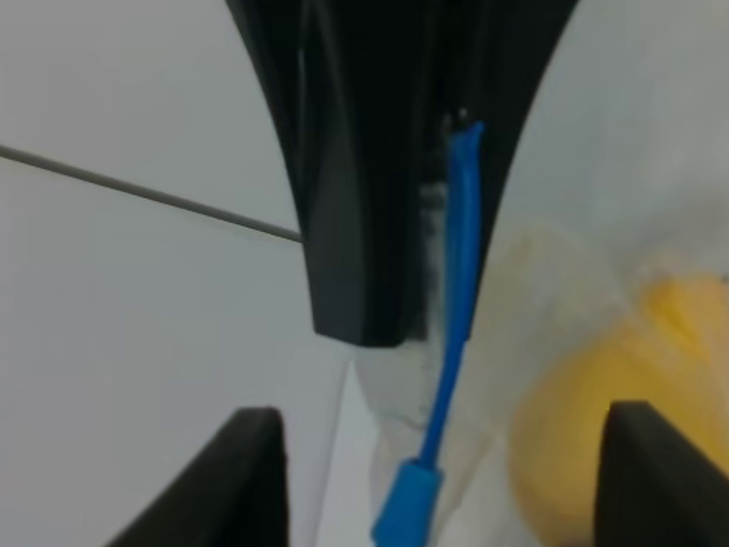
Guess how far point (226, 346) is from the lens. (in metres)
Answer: Around 0.570 m.
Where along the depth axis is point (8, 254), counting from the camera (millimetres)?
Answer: Around 522 mm.
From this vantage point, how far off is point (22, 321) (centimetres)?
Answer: Around 52.3 cm.
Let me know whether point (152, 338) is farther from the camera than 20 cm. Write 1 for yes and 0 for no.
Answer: 1
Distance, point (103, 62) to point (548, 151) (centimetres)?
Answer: Around 26.3 cm.
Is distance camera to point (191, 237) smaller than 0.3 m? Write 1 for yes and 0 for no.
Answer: 0
